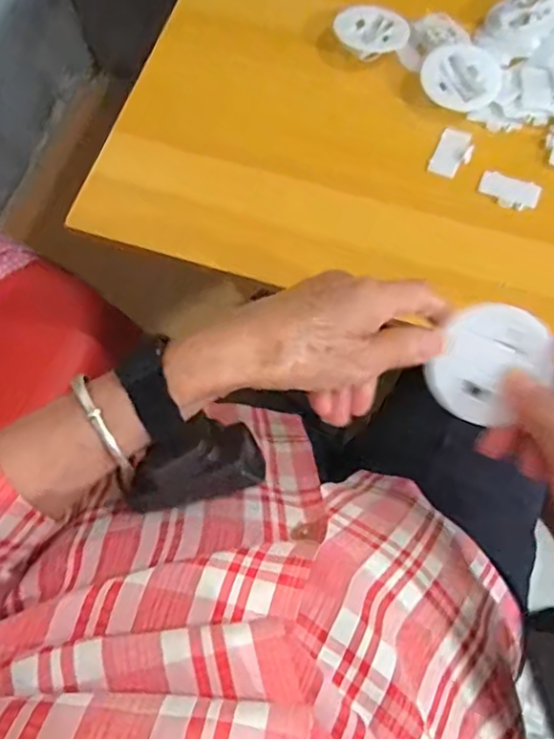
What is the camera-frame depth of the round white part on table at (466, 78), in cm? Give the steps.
Edges: (419, 78), (502, 78)
True span across the line of sight: about 7.2 cm
Span in the image = 502 - 419 = 83 px
Focal length: about 590 px
Distance = focal length * true span / span in the image = 590 * 7.2 / 83 = 51.2 cm
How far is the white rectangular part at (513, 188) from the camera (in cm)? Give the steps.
Edges: (478, 183), (538, 201)
True span across the line of sight: about 5.1 cm
Span in the image = sqrt((538 - 478)^2 + (201 - 183)^2) = 63 px
Distance = focal length * true span / span in the image = 590 * 5.1 / 63 = 47.8 cm
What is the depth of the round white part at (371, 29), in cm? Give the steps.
Edges: (332, 30), (410, 30)
True span across the line of sight: about 7.2 cm
Span in the image = 410 - 332 = 78 px
Distance = focal length * true span / span in the image = 590 * 7.2 / 78 = 54.5 cm
